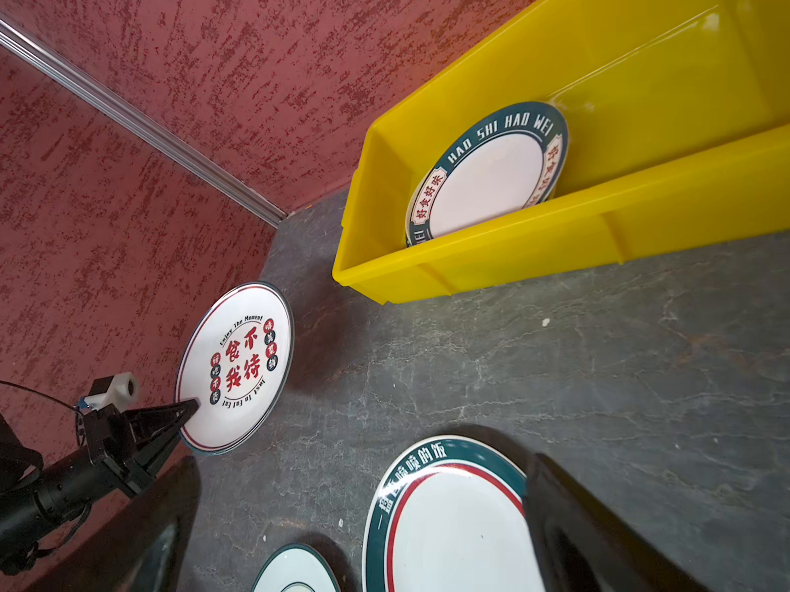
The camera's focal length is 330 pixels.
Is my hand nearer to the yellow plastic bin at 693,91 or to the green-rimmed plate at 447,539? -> Of the yellow plastic bin and the green-rimmed plate at 447,539, the one the claw is nearest to is the green-rimmed plate.
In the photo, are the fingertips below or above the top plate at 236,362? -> In the photo, the fingertips are below the top plate at 236,362.
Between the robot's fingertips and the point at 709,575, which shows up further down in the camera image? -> In the camera image, the point at 709,575 appears further down.
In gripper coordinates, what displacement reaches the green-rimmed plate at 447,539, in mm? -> In the end effector's own frame, reaching the green-rimmed plate at 447,539 takes a move of 73 millimetres right, 205 millimetres down and 97 millimetres forward.
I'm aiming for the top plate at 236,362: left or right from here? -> To reach the top plate at 236,362, the hand has to go left.
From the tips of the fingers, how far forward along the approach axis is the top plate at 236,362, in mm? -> The along-axis distance from the fingertips to the top plate at 236,362 works out to 274 millimetres.
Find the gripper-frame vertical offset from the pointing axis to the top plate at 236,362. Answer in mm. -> The up/down offset of the top plate at 236,362 from the tool axis, in the gripper frame, is 176 millimetres down.
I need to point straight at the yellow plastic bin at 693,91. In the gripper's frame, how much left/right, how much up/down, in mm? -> In the gripper frame, pointing the fingers straight at the yellow plastic bin at 693,91 calls for a shift of 278 millimetres right and 103 millimetres up.
